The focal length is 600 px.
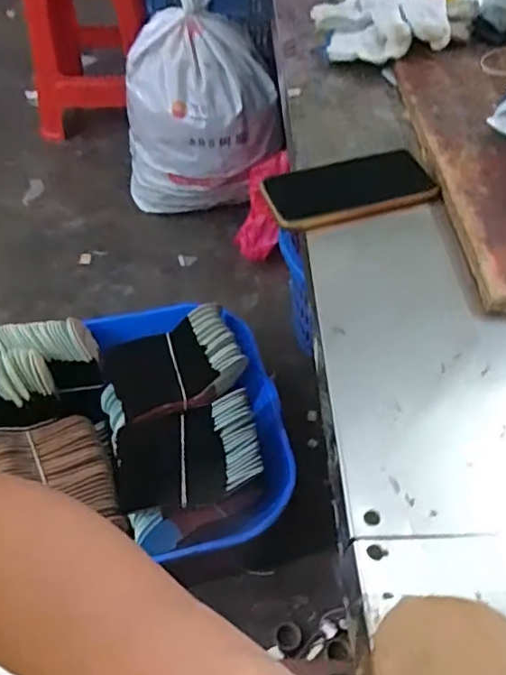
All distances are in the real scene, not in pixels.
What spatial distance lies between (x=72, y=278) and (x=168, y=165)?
390mm

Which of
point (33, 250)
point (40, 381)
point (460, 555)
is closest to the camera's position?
point (460, 555)

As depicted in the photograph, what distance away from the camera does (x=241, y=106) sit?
57.04 inches

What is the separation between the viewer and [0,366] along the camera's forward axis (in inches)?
41.32

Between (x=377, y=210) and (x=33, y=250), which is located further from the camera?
(x=33, y=250)

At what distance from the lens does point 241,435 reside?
95.9 cm

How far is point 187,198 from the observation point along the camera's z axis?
1.617m

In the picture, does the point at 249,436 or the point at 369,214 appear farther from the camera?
the point at 249,436

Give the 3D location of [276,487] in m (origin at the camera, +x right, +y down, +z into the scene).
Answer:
(0.039, 0.252, 0.984)

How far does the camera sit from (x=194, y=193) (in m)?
1.605

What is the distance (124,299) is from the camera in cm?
148.4

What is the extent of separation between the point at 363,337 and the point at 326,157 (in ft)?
0.774

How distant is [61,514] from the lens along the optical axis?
28.7 cm

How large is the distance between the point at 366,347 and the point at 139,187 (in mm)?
1351

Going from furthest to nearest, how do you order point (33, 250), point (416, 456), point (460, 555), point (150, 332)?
1. point (33, 250)
2. point (150, 332)
3. point (416, 456)
4. point (460, 555)

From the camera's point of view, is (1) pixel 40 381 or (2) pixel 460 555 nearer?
(2) pixel 460 555

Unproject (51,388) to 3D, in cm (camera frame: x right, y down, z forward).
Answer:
(-36.6, 9.4, 110.1)

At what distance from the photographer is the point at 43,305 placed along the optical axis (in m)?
1.497

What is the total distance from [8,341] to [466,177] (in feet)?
2.708

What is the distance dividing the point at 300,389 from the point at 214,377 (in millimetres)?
284

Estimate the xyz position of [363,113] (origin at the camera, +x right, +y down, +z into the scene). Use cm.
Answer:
(11.7, -23.7, 65.1)

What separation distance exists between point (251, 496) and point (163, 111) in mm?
943

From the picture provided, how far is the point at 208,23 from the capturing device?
1.468 m
